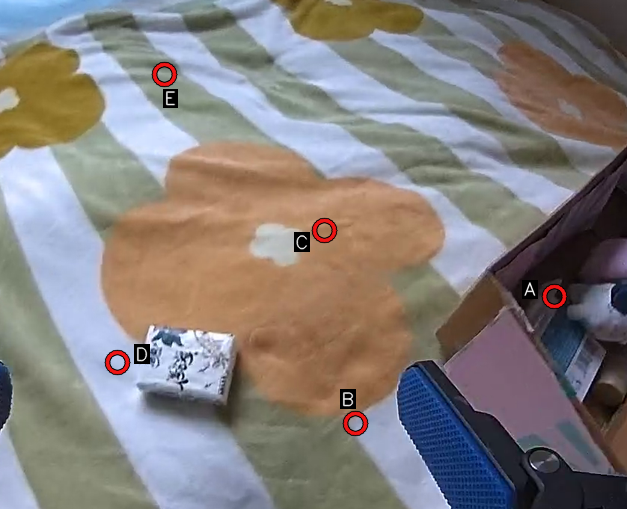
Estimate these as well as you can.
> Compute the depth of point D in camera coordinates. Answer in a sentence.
It's about 307 millimeters away.
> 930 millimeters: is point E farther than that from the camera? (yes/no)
no
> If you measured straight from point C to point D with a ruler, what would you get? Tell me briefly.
199 millimeters or so.
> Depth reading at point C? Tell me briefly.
Somewhere near 392 millimeters.
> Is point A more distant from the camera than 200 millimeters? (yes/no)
yes
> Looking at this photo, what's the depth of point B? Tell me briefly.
314 millimeters from the camera.
